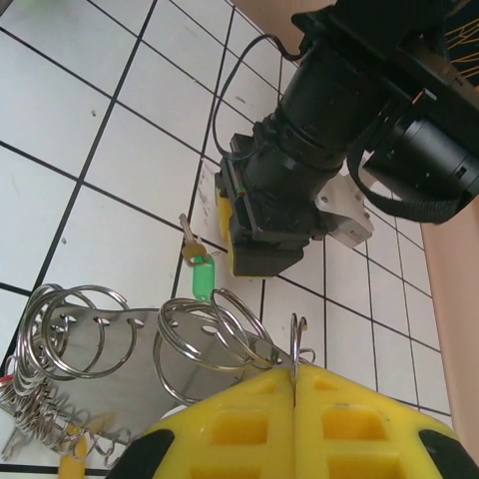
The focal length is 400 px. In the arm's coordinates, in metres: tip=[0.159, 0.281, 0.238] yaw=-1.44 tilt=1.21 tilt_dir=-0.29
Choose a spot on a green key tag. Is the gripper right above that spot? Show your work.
Green key tag: pixel (203, 271)
Where the gripper would land: (10, 451)
Error right in the picture ≈ 0.109 m
Error up in the picture ≈ 0.154 m
Picture right, in the arm's axes = (cos(yaw), sin(yaw)) = (cos(-1.44), sin(-1.44)) = (0.130, -0.991)
Picture up, in the arm's axes = (-sin(yaw), cos(yaw)) = (0.991, 0.130)
Move = error right × picture right + error up × picture up = 0.109 × (0.130, -0.991) + 0.154 × (0.991, 0.130) = (0.167, -0.088) m
Target = tip + move = (0.159, 0.281) + (0.167, -0.088) = (0.326, 0.193) m
Length of the move = √(0.167² + (-0.088)²) = 0.189 m
Lined up (within 0.02 m)? 0.189 ≥ 0.02, so no
